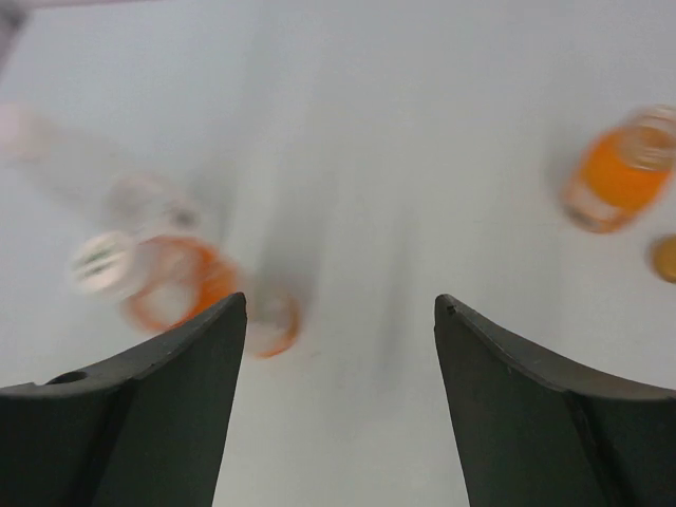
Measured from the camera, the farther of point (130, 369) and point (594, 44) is point (594, 44).
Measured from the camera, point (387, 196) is 41.6 centimetres away.
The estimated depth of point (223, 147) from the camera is 48.4 centimetres.
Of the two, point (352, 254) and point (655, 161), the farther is point (352, 254).
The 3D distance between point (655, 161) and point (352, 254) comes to 24.8 centimetres.
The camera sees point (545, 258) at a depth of 36.3 centimetres.
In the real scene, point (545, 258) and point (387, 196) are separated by 15.7 centimetres, point to point.
